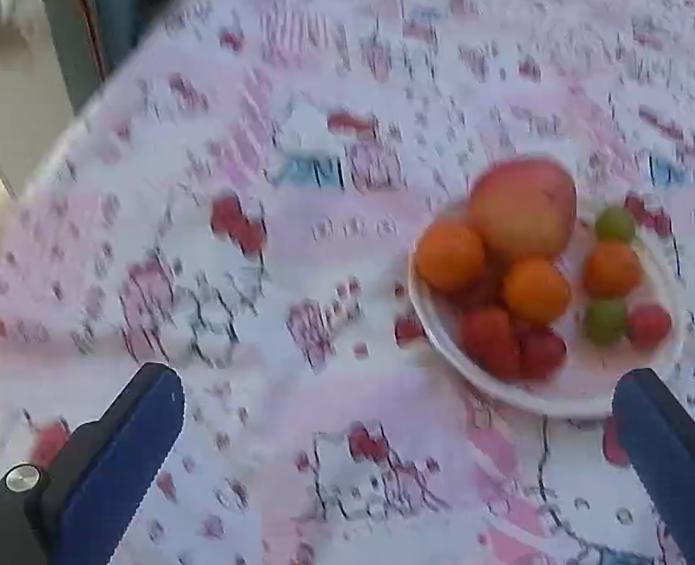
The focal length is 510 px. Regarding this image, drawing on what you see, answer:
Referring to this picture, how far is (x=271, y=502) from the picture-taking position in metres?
0.241

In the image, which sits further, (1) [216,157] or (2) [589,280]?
(1) [216,157]

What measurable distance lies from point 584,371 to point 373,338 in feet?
0.455

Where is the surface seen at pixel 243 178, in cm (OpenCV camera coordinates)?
(-7.6, -7.4, 35.9)

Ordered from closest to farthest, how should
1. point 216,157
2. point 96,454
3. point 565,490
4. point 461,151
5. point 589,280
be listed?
point 96,454 < point 565,490 < point 589,280 < point 216,157 < point 461,151

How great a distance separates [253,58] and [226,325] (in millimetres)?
287

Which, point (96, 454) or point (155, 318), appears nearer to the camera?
point (96, 454)

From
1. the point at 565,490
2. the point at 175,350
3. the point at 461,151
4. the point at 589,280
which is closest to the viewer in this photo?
the point at 565,490

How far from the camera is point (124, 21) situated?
1.520ft

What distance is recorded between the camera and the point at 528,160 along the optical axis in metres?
0.311

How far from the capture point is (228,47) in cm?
45.2

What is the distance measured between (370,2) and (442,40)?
0.142 metres

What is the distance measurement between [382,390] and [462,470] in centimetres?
6.4

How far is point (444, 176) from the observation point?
39.2cm

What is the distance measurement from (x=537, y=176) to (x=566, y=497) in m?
0.197

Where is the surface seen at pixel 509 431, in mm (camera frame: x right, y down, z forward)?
(91, 87, 273)

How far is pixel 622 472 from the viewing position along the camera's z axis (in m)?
0.248

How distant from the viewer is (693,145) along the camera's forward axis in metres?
0.417

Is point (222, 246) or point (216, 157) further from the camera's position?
point (216, 157)

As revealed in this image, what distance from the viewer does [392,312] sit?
1.055ft

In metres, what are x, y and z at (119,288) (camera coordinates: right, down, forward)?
(-0.151, 0.007, 0.312)

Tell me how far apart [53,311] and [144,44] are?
270 mm

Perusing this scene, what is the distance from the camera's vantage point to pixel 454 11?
1.919 feet
